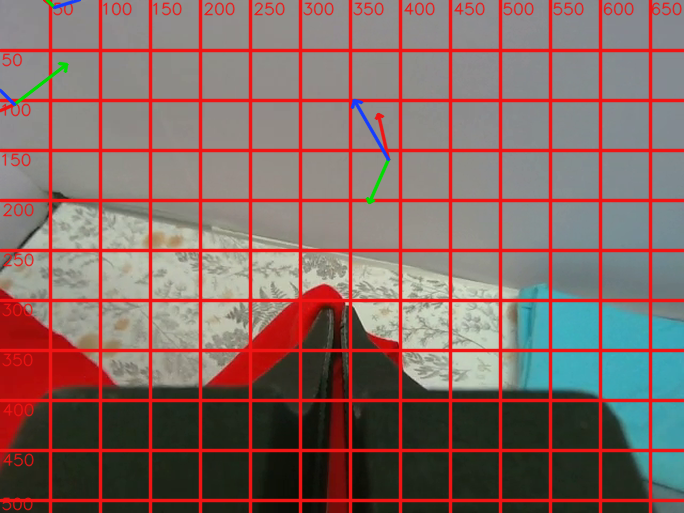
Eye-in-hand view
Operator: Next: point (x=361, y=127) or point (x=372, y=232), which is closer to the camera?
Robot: Point (x=361, y=127).
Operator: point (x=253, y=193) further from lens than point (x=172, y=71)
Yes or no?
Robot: Yes.
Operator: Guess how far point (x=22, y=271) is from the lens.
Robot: 28.3 inches.
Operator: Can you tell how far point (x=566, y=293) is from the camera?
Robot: 23.9 inches.
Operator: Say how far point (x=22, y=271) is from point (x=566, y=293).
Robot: 34.9 inches.
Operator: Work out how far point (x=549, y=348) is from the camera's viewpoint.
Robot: 20.0 inches.
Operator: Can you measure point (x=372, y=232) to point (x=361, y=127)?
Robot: 7.3 inches.
